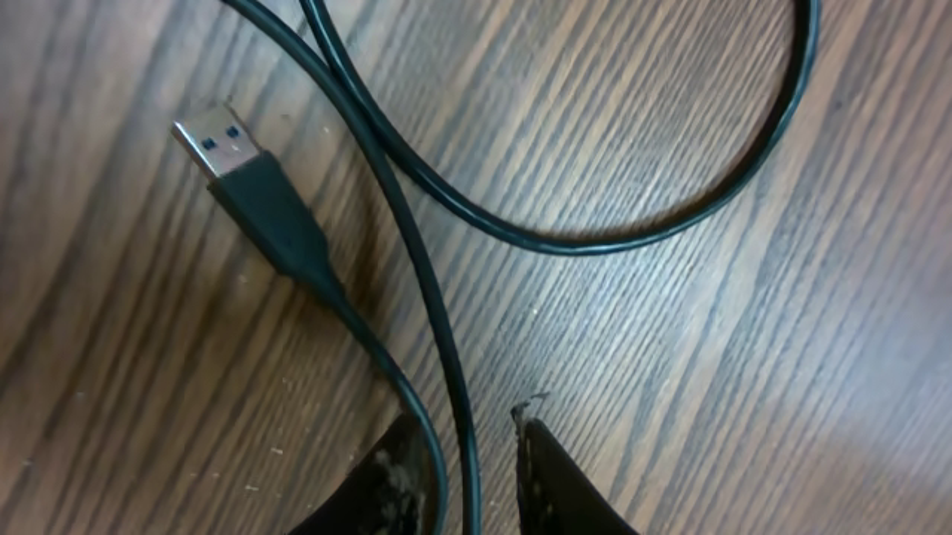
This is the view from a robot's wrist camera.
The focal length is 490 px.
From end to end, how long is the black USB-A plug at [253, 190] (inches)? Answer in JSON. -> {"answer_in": 2.0}
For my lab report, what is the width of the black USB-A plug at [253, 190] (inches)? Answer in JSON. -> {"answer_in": 0.6}
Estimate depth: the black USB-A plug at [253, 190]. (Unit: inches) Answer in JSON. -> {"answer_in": 4.2}
